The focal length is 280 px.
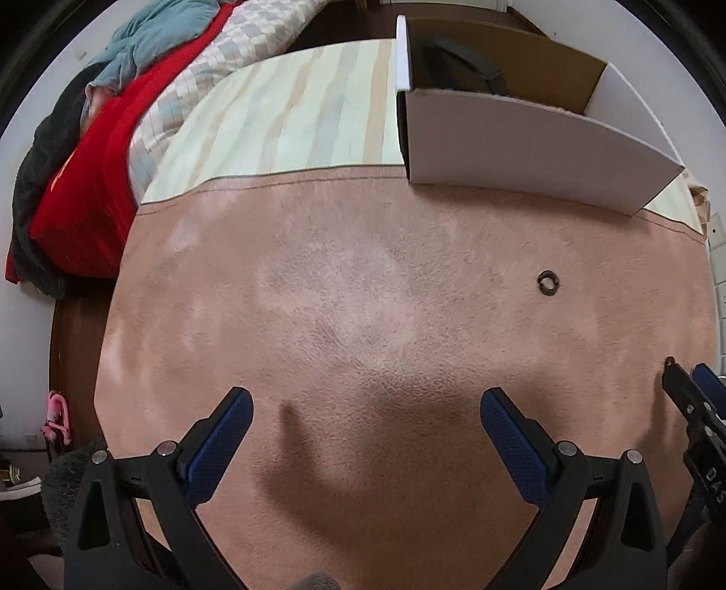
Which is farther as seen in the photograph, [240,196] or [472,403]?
[240,196]

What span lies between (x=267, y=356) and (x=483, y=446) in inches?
4.85

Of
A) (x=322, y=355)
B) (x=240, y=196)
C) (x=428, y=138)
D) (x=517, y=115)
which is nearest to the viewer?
(x=517, y=115)

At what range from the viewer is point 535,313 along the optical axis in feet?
0.42

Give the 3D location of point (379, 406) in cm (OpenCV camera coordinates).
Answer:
(0.7, 4.8, 13.1)

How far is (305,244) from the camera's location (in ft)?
0.51

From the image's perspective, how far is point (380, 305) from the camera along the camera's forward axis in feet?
0.47

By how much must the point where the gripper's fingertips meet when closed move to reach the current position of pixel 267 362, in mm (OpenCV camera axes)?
(-53, -5, 14)

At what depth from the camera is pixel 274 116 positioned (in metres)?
0.19

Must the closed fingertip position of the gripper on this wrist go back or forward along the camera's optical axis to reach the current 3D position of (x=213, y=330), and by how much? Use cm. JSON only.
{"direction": "forward", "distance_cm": 2.3}

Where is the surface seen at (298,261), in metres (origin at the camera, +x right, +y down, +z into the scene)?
(-0.038, -0.027, 0.154)

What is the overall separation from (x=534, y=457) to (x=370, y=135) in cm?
20.1

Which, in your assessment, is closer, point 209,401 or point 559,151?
point 559,151

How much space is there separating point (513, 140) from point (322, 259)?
120mm

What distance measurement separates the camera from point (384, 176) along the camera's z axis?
159 mm

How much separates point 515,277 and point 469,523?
5.39 inches

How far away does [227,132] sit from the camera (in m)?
0.20

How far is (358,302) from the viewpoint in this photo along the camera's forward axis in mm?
144

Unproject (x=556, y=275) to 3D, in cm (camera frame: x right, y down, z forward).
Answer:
(10.7, -1.8, 13.0)

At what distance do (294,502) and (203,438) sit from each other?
8.7cm

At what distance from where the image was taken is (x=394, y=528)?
0.375 feet

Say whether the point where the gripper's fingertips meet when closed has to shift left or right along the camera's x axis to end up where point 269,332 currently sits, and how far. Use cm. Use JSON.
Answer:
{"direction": "left", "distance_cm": 5.3}

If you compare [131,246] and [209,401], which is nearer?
[209,401]

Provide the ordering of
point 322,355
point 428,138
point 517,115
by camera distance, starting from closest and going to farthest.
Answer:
point 517,115
point 428,138
point 322,355

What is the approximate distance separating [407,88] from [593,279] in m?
0.14

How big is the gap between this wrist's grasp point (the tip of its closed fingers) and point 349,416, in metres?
0.02

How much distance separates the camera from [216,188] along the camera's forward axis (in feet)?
0.59
